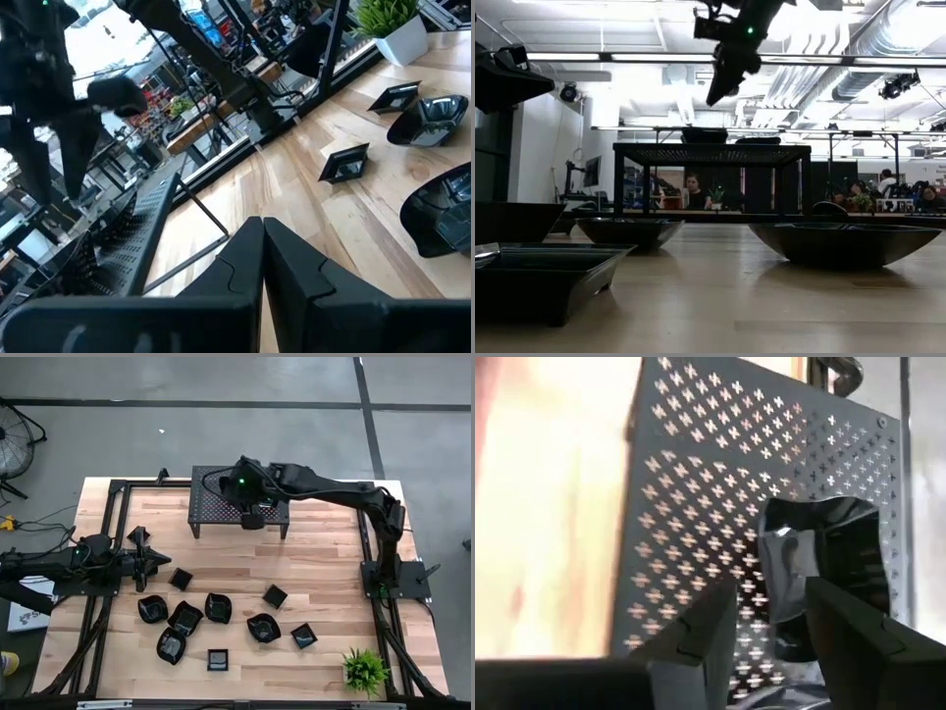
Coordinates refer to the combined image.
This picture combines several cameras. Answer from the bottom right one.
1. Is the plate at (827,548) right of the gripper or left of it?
Right
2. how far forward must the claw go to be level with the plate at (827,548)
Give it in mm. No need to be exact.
103 mm
